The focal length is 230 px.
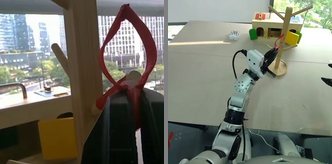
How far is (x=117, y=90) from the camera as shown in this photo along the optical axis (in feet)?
0.302

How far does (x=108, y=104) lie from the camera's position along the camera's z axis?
83 millimetres

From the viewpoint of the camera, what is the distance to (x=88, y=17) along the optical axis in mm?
181

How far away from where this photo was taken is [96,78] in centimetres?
18.5

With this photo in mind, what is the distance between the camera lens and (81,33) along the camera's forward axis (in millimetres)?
179

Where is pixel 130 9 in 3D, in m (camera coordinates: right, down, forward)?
(0.025, -0.037, 0.113)

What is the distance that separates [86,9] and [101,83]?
0.201ft

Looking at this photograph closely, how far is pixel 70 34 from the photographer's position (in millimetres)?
183

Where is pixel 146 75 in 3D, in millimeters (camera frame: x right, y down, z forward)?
(27, -3, 93)

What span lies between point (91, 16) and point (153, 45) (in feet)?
0.321

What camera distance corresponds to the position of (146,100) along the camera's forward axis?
0.078 metres

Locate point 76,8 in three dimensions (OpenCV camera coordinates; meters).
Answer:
(-0.004, -0.057, 0.177)

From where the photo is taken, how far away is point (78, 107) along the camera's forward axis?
187 mm

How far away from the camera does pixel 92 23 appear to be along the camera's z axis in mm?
182
